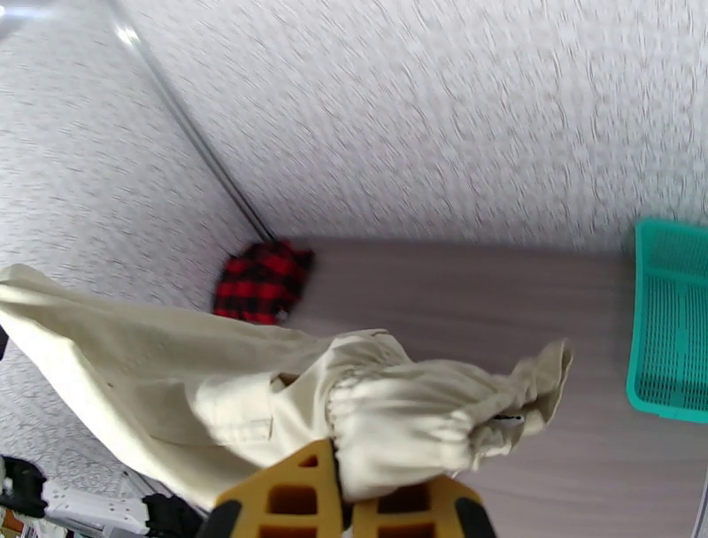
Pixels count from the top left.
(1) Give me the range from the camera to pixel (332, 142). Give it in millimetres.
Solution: 725 millimetres
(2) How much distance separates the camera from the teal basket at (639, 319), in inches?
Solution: 15.5 inches
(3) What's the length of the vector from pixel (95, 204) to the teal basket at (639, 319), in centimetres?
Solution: 102.6 centimetres
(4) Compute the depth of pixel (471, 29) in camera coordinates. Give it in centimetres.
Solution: 42.5 centimetres
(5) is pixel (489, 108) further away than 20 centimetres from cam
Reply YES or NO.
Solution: YES
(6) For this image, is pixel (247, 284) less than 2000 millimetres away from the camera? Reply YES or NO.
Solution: YES
